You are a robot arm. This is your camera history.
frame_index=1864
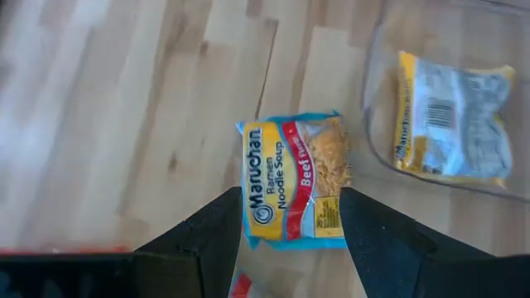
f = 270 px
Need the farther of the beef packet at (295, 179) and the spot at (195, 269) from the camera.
My answer is the beef packet at (295, 179).
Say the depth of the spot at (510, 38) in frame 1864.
Maybe 0.320 m.
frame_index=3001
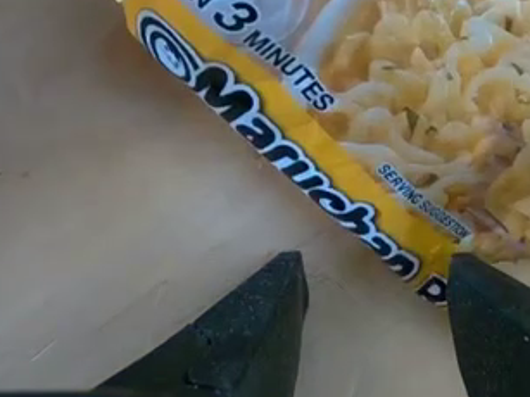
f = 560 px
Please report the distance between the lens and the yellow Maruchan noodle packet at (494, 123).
That's 0.092 m.
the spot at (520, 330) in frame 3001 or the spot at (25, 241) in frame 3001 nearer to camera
The spot at (520, 330) in frame 3001 is nearer the lens.
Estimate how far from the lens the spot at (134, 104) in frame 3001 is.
That's 0.097 m.
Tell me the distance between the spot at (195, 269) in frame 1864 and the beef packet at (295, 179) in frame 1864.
Around 0.207 m.
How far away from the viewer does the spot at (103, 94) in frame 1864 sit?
It's about 0.320 m away.
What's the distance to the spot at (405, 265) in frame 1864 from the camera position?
Somewhere near 0.063 m.
